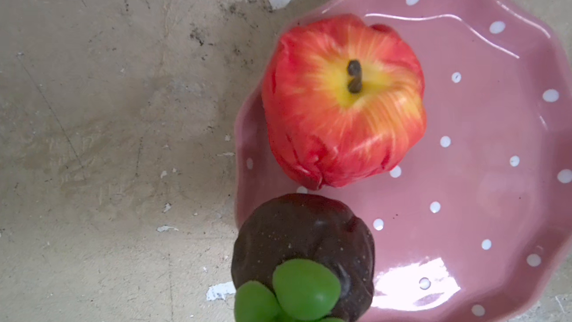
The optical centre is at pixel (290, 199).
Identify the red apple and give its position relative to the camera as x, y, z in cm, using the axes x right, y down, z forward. [1.9, -3.3, 10.7]
